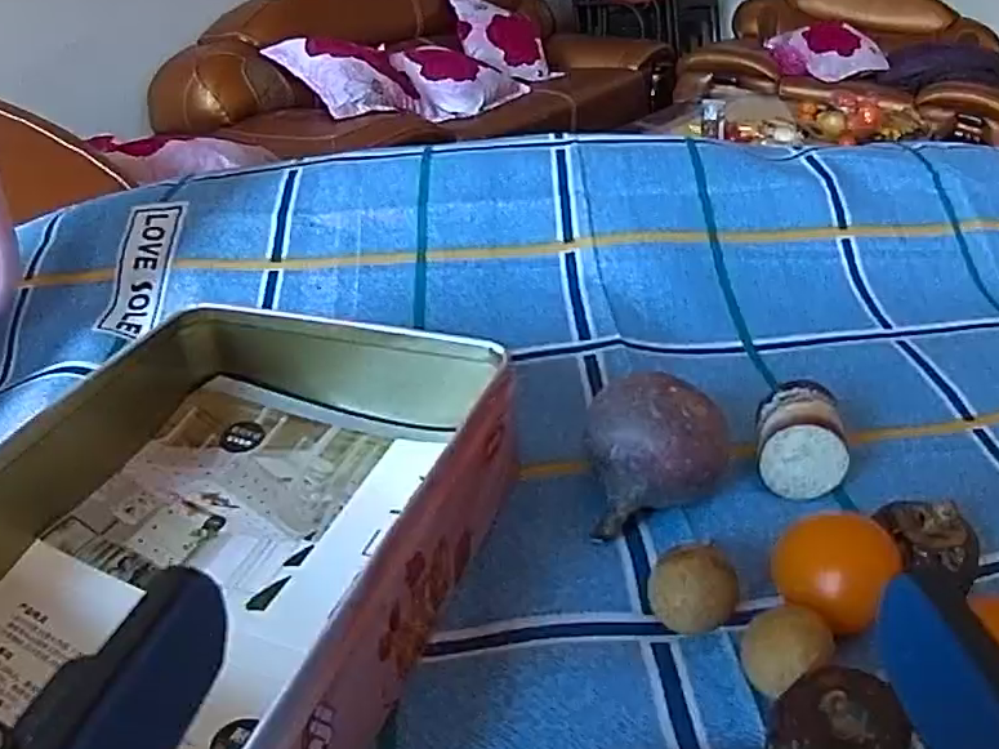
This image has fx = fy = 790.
Seen from the camera, the dark brown round fruit at (839, 738) lies at a depth of 156 millimeters.
A gripper closing on the purple fruit at (652, 429) needs an opening of about 45 millimeters.
The vector from the dark brown round fruit at (839, 738) to the purple fruit at (652, 429) has a length of 113 millimeters.
Relative to the camera, the purple fruit at (652, 429) sits at a depth of 243 millimeters.
